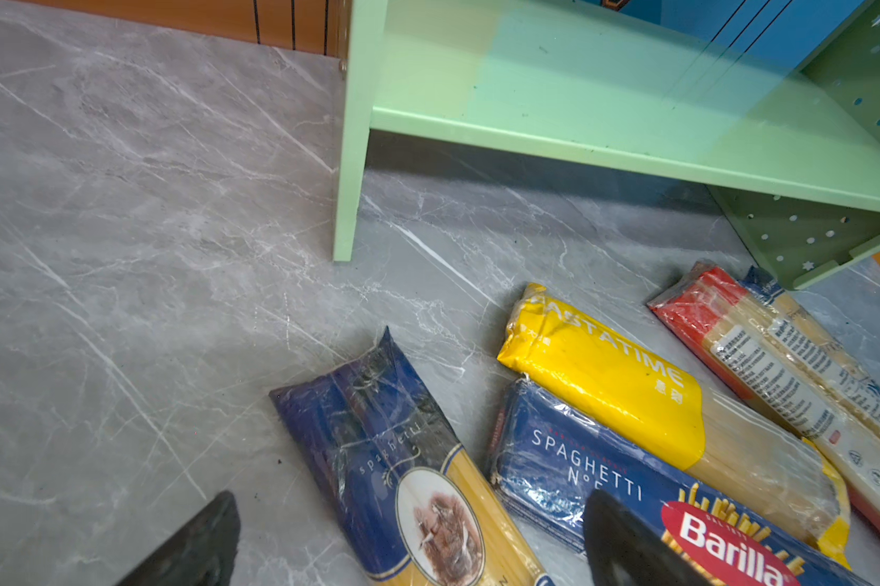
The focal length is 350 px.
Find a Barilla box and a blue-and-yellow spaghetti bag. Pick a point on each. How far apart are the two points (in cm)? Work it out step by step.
Barilla box: at (560, 456), depth ≈ 20.7 cm
Blue-and-yellow spaghetti bag: at (455, 571), depth ≈ 17.2 cm
Offset in the image plane ≈ 7.6 cm
Depth offset = 20.7 - 17.2 = 3.5 cm
Total distance = √(offset in the image plane² + depth offset²) = √(7.6² + 3.5²) = 8.4 cm
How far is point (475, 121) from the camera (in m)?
0.183
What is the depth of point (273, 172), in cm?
29.8
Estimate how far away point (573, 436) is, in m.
0.217
